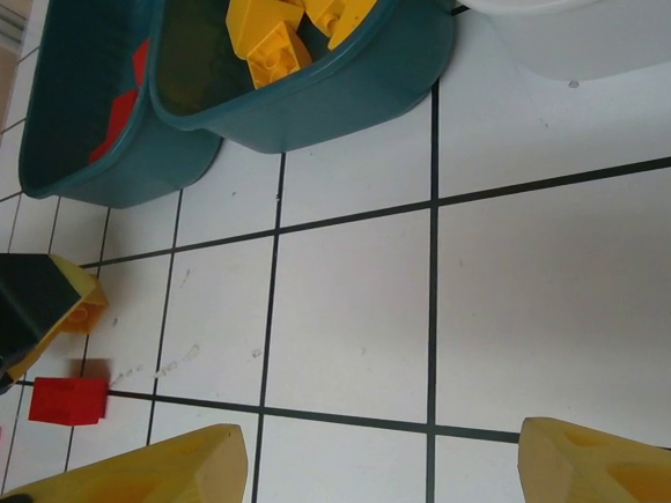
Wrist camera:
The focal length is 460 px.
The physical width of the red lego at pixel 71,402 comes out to 1.2 in.
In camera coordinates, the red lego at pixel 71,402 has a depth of 12.3 in.
